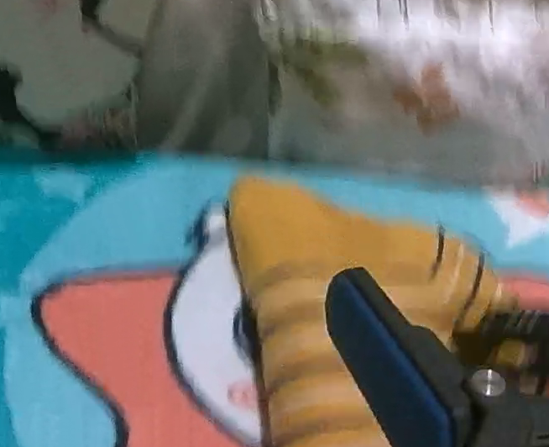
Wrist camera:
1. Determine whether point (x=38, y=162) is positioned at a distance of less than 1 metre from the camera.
Yep
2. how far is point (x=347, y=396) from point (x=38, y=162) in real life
385 millimetres
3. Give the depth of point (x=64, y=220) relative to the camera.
449 millimetres
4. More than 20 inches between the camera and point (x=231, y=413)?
Nope
